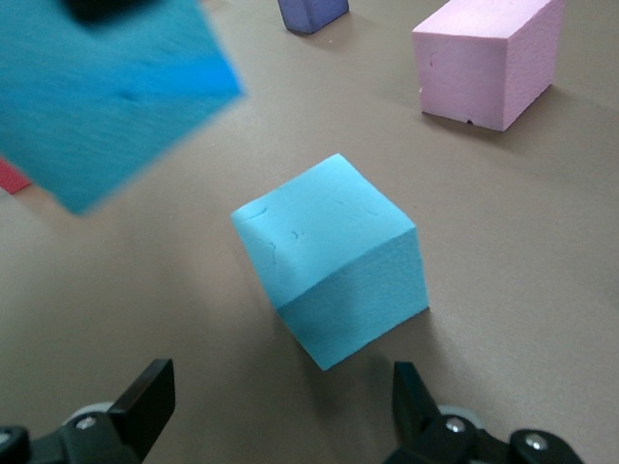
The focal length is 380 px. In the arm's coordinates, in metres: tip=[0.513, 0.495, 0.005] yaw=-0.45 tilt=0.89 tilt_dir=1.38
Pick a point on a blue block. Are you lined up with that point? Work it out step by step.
Blue block: at (306, 16)
Going straight down, the gripper lands at: (300, 383)
Offset right in the picture ~ 0.013 m
Offset up in the picture ~ 0.418 m
Picture right, in the arm's axes = (cos(yaw), sin(yaw)) = (cos(-0.45), sin(-0.45)) = (0.900, -0.435)
Picture up, in the arm's axes = (-sin(yaw), cos(yaw)) = (0.435, 0.900)
Move = offset right * picture right + offset up * picture up = 0.013 * (0.900, -0.435) + 0.418 * (0.435, 0.900) = (0.194, 0.371) m
New position = tip + move = (0.513, 0.495) + (0.194, 0.371) = (0.707, 0.866) m
Length of the move = sqrt(0.194**2 + 0.371**2) = 0.419 m
Lined up (within 0.02 m)? 0.419 >= 0.02, so no
